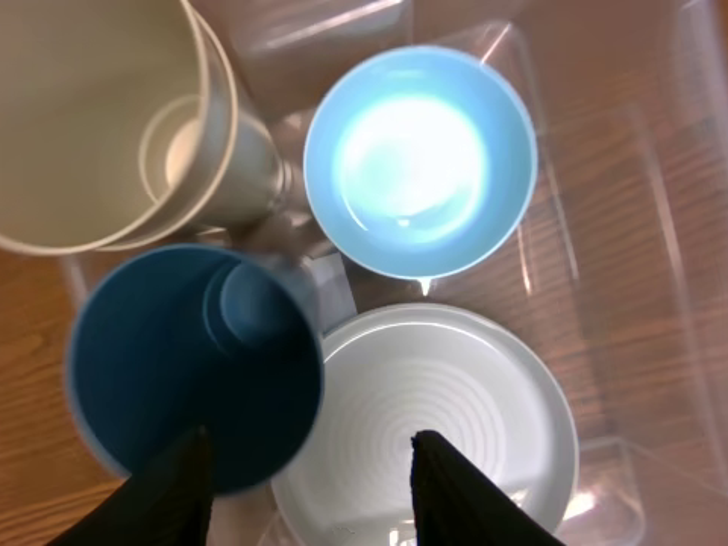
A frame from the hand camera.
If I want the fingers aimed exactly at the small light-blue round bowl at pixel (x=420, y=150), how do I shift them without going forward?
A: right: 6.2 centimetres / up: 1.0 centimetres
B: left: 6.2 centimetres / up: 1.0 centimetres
A
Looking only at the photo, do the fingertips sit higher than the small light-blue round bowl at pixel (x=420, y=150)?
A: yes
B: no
B
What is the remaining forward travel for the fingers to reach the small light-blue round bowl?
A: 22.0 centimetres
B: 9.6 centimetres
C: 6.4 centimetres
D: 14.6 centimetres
A
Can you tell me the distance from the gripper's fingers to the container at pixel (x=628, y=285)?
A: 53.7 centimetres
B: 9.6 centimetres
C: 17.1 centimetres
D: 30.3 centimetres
D
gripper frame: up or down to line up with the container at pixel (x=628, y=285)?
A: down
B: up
A
